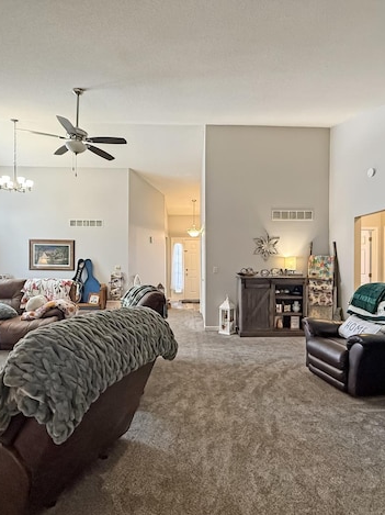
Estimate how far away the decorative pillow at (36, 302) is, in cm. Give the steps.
Edges: (25, 310), (46, 297)
Actual size ≈ 38.3 cm
Apparent size = √((46 - 25)² + (310 - 297)²) = 25 px
Focal length ≈ 340 px
Distance from the camera = focal length × actual size / apparent size = 340 × 38.3 / 25 = 520.9 cm
